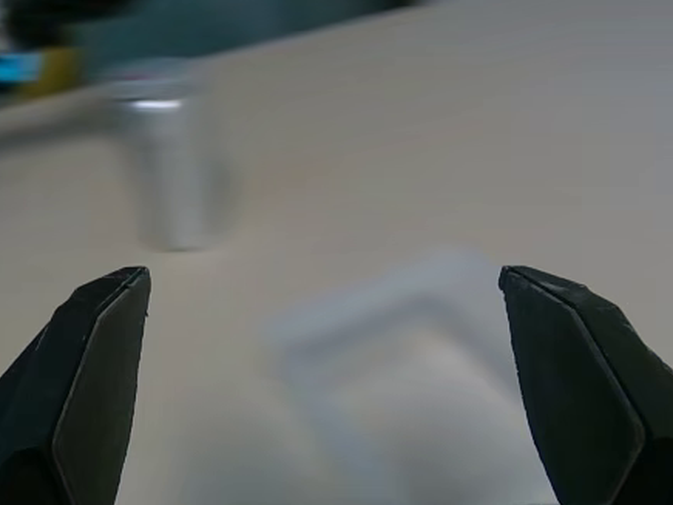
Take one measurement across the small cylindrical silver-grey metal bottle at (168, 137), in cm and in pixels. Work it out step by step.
Physical size ≈ 12.2 cm
Endpoints: (151, 60), (194, 248)
Size in pixels = sqrt((194 - 151)^2 + (248 - 60)^2) = 193 px
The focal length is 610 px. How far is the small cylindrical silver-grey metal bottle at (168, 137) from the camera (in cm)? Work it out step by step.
Depth = focal length * physical size / size in pixels = 610 * 12.2 / 193 = 38.6 cm
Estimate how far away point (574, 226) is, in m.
0.365
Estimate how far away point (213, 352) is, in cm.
31.5
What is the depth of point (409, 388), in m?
0.272
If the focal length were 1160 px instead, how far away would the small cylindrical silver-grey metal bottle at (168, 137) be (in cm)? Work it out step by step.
Depth = focal length * physical size / size in pixels = 1160 * 12.2 / 193 = 73.3 cm
